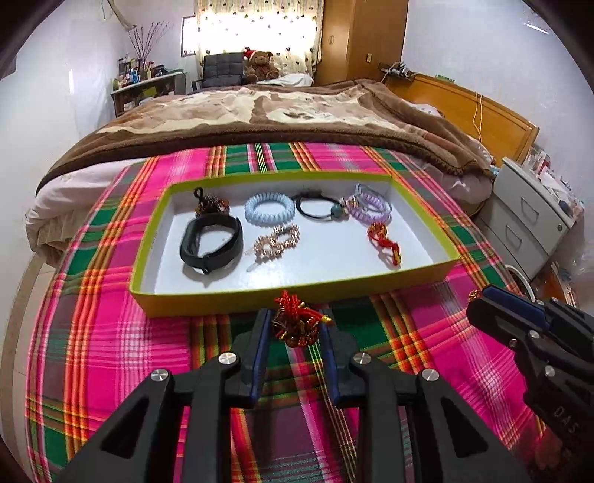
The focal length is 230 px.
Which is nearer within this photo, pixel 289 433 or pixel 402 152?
pixel 289 433

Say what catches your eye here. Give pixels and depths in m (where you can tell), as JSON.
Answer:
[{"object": "blue coil tie", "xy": [269, 208]}, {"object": "yellow-green tray", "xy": [297, 295]}, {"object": "black band", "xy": [210, 242]}, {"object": "black tie", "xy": [319, 208]}, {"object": "red knotted charm", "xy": [297, 320], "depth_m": 0.113}, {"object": "pink bead bracelet", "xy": [278, 242]}]

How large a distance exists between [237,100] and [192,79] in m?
1.559

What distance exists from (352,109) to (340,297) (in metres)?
1.282

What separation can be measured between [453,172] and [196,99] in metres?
1.380

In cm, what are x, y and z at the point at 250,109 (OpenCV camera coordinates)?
(-19.4, -66.5, 87.0)

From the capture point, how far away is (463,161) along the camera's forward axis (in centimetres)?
59.6

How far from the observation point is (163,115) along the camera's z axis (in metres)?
0.709

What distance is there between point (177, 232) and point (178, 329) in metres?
0.109

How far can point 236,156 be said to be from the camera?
340mm

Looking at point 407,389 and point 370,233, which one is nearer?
point 407,389

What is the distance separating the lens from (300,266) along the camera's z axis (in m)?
0.195

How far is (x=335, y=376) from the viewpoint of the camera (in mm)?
72

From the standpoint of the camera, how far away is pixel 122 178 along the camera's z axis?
0.291m

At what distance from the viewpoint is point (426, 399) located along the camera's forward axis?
52 mm

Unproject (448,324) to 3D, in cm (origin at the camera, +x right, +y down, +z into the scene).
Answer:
(14.0, 6.2, 16.4)

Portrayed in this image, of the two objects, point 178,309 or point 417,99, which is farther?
point 417,99

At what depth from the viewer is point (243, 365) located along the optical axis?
3.01 inches
